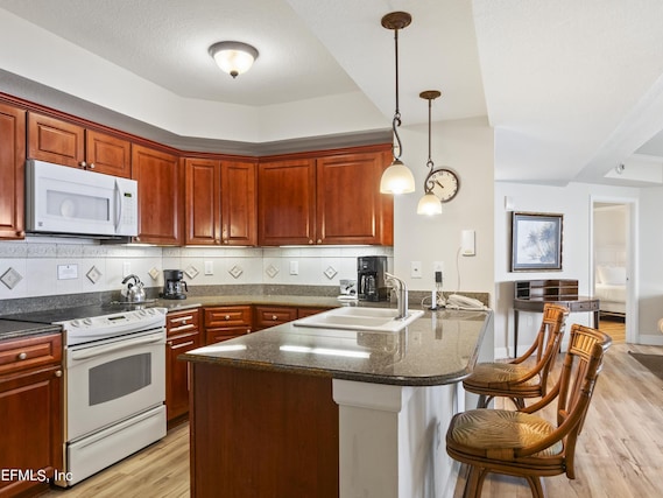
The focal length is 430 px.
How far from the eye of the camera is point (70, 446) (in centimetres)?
229

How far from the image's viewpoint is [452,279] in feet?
10.5

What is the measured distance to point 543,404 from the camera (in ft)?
6.51

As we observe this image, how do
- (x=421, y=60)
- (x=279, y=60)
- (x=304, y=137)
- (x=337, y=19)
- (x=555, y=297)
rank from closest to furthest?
(x=337, y=19), (x=421, y=60), (x=279, y=60), (x=304, y=137), (x=555, y=297)

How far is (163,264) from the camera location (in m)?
3.79

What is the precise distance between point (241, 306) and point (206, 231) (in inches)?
28.8

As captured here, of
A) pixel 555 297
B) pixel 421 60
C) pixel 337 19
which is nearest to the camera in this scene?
pixel 337 19

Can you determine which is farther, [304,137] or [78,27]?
[304,137]

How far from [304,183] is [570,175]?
3312 mm

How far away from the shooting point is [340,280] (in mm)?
3825

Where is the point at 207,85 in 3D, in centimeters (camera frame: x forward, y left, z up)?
(338, 98, 129)

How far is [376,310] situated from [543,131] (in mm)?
1809

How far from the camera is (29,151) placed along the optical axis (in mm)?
2455

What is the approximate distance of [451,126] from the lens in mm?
3202

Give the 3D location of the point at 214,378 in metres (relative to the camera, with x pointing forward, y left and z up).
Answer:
(1.60, 0.44, -0.48)

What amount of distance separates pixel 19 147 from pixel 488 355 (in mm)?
3337

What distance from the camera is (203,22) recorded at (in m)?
2.45

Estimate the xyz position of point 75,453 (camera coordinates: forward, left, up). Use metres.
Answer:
(2.31, 1.40, -1.11)

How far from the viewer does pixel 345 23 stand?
1.81m

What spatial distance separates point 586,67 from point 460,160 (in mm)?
1171

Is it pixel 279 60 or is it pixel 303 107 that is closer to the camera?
pixel 279 60

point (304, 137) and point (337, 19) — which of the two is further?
point (304, 137)

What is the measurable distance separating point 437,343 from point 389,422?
0.56 metres
